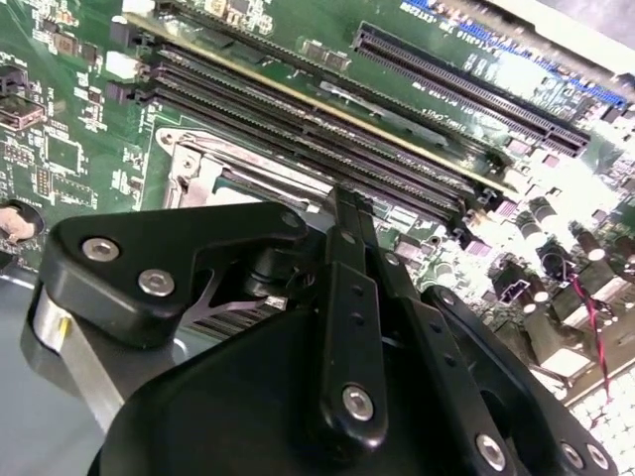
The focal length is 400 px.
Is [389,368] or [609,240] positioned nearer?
[389,368]

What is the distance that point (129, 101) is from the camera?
145 millimetres

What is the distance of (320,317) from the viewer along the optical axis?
8.2 cm

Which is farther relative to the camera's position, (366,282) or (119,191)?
(119,191)

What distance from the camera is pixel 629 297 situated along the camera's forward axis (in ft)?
0.538

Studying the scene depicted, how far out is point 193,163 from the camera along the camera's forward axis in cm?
16.5

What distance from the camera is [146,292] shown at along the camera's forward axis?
0.069 m

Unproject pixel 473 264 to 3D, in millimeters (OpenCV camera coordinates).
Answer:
(74, 13, 183)

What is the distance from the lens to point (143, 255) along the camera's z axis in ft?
0.248

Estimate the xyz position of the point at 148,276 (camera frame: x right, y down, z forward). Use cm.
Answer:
(-3.1, 0.7, 7.2)

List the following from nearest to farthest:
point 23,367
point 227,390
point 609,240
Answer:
point 227,390
point 609,240
point 23,367

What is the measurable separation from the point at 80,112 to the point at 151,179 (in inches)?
1.54

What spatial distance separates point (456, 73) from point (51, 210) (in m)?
0.198

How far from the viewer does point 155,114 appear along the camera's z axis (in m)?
0.162

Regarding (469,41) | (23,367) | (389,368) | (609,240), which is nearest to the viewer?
(389,368)

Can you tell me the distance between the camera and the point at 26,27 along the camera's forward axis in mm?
149

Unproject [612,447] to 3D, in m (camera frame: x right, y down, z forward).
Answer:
(0.117, 0.083, 0.153)

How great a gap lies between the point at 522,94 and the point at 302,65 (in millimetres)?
79

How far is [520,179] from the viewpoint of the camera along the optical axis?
0.138 metres

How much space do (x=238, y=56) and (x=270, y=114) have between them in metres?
0.031

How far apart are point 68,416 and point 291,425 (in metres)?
0.173

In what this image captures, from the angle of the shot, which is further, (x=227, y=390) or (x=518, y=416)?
(x=518, y=416)

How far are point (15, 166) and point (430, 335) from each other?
0.667ft
